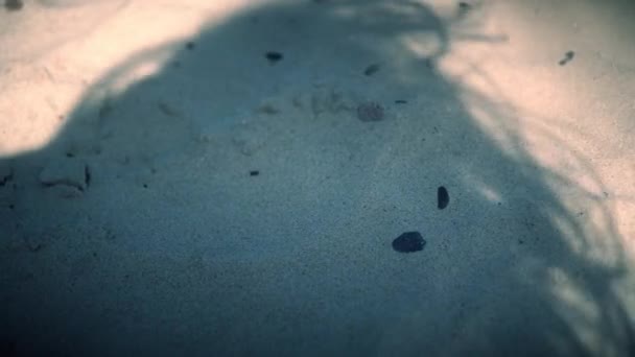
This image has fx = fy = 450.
the scattered stone on sand at pixel column 66, row 174 distance to camera: 43 centimetres
point column 360, row 267 distance to camera: 38 centimetres
point column 398, row 99 distance to camera: 48 centimetres
point column 615, row 169 distance to camera: 42 centimetres
point column 144, row 53 distance to camera: 52 centimetres
distance point column 360, row 267 to the scattered stone on sand at pixel column 66, row 174: 29 centimetres
3D dist point column 615, row 169 to point column 144, row 53: 51 centimetres
